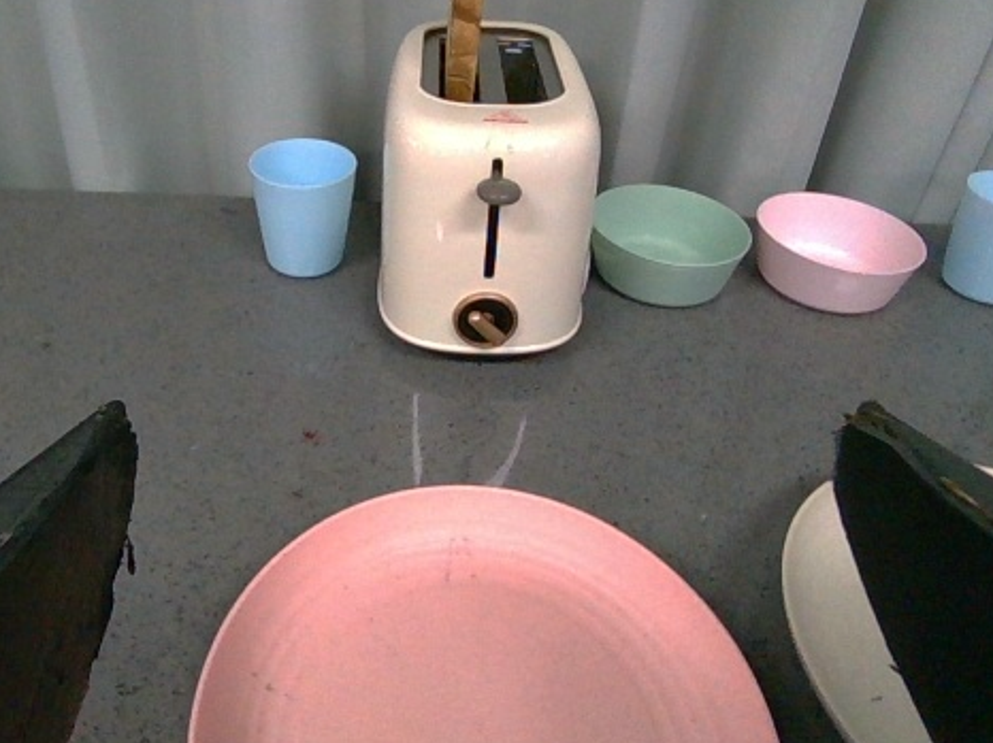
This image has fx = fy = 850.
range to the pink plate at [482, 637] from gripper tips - 33.0 centimeters
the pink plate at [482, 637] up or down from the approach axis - down
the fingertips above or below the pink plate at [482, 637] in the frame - above
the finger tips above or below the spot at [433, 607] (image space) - above
